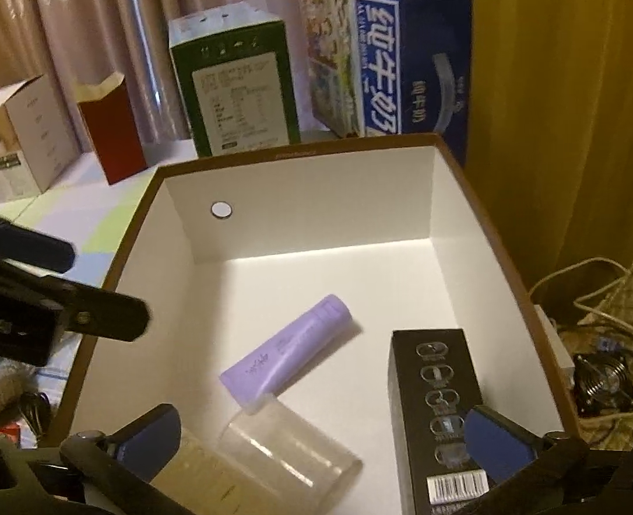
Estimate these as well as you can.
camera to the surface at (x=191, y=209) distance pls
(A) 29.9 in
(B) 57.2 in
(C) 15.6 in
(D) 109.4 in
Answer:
C
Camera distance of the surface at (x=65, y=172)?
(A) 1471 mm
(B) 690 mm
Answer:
B
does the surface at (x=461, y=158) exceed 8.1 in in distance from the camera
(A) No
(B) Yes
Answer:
B
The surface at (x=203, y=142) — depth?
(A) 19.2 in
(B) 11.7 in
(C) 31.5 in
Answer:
A
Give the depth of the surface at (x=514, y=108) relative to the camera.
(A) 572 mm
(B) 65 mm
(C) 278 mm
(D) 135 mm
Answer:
A
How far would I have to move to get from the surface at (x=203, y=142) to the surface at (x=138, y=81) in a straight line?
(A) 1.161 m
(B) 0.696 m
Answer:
A
